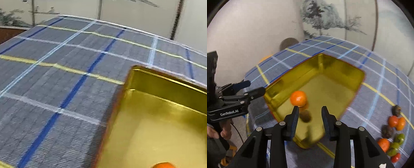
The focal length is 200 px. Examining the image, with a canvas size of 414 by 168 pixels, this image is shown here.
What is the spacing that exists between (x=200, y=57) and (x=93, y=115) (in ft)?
1.444

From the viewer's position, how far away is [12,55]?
1.278ft

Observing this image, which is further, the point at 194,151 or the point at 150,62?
the point at 150,62

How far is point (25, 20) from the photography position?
1364mm

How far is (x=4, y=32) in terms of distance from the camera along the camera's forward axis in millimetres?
1490

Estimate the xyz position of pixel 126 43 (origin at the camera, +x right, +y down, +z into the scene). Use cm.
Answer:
(6.3, -10.7, 51.2)

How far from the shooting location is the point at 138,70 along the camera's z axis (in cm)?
30.7

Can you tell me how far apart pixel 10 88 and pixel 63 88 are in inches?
3.43

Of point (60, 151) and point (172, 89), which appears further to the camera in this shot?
point (172, 89)

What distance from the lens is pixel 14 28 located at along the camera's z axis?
143.8 cm

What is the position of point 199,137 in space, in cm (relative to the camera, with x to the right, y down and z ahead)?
(14.7, 7.3, 26.3)

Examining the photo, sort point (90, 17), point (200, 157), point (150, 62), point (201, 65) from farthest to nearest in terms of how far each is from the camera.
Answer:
point (90, 17) → point (201, 65) → point (150, 62) → point (200, 157)

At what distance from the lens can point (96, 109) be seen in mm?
279

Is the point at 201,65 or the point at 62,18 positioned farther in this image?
the point at 62,18

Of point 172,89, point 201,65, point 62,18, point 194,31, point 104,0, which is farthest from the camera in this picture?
point 104,0

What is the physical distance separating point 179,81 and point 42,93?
216mm

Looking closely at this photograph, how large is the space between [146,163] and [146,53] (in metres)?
0.321

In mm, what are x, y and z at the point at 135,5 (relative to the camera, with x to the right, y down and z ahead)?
(181, -432, 1003)

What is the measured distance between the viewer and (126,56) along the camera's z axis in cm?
44.2

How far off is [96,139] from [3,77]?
0.207 m

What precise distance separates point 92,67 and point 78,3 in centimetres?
96.3

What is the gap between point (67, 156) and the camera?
0.205m

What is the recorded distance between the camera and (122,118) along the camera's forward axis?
0.270 meters
